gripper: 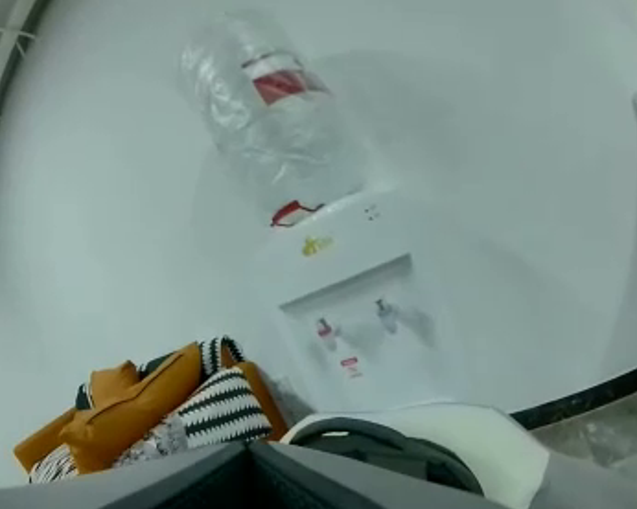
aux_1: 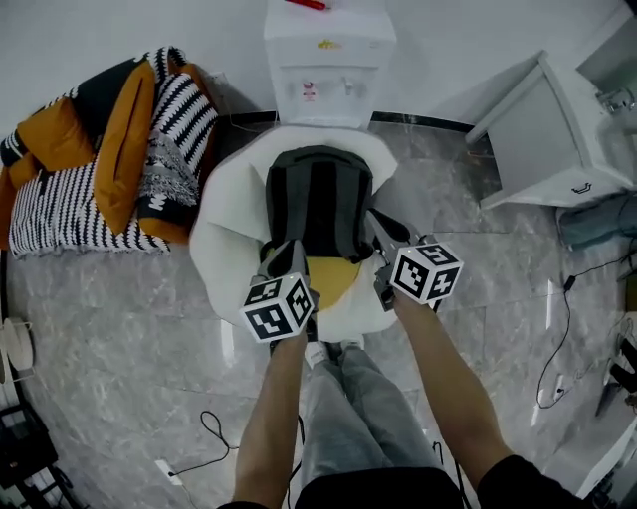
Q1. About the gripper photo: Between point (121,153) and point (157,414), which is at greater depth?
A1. point (121,153)

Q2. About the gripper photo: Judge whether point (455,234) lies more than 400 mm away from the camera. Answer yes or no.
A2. yes

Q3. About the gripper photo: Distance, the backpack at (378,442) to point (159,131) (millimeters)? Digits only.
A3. 1091

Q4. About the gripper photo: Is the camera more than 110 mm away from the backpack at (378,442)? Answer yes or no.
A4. yes

